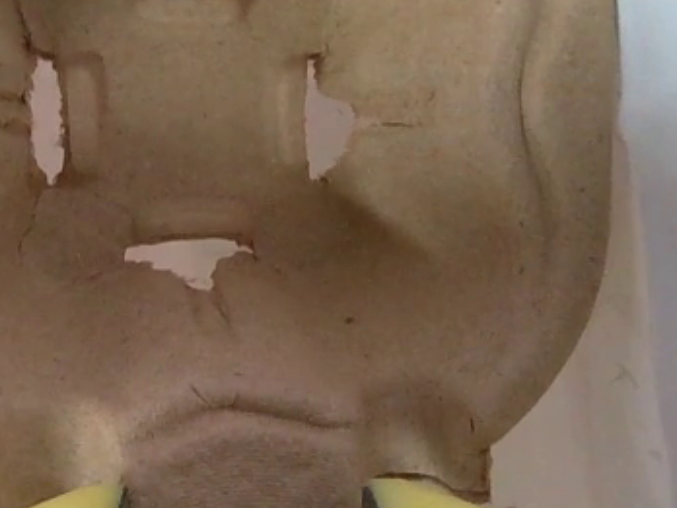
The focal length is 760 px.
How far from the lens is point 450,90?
0.125 meters

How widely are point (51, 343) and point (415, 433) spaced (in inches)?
2.10

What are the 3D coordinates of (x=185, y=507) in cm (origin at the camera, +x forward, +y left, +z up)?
(9.2, 1.9, -3.1)

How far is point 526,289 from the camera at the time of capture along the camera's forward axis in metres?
0.118

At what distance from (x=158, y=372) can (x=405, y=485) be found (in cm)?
3.6

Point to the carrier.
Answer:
(421, 47)

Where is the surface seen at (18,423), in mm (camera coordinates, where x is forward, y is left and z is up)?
(96, 42, -22)

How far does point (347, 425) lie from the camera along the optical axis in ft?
0.333

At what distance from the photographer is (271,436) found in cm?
9.6

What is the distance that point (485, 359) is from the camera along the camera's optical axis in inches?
4.53

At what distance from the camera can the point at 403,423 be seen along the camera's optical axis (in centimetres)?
10.8

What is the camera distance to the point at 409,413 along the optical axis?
0.357ft

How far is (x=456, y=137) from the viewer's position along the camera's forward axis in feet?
0.406

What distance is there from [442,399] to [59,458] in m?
0.054
